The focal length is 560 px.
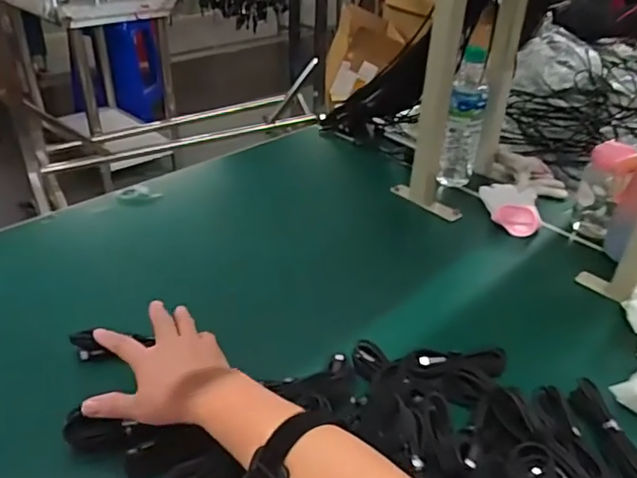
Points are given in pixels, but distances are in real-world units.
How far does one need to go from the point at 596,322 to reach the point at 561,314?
1.63 inches

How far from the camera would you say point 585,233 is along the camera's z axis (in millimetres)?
802

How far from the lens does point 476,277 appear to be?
780mm

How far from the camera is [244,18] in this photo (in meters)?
2.020

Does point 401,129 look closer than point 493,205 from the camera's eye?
No

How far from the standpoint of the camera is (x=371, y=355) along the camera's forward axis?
1.938ft

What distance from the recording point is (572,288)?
694 mm

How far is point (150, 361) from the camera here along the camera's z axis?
19.35 inches

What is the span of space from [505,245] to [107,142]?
6.077 feet

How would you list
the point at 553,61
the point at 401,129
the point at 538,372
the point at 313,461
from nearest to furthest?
the point at 313,461, the point at 538,372, the point at 401,129, the point at 553,61

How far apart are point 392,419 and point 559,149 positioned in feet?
2.434

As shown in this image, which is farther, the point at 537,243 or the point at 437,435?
the point at 537,243

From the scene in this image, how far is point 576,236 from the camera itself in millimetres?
822

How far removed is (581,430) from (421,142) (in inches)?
18.10

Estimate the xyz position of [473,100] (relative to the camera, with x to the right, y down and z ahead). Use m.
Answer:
(0.239, -0.213, 0.855)

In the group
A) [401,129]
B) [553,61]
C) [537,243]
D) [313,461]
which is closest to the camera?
[313,461]

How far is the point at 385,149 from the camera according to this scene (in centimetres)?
106.8

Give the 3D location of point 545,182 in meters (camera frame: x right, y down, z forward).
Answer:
(0.384, -0.095, 0.933)

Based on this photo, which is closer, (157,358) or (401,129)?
(157,358)

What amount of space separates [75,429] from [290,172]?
2.171 feet

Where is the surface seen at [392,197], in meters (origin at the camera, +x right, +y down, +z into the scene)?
(0.126, -0.070, 0.951)

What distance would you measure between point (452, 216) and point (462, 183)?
4.16 inches

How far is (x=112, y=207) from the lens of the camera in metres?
0.863
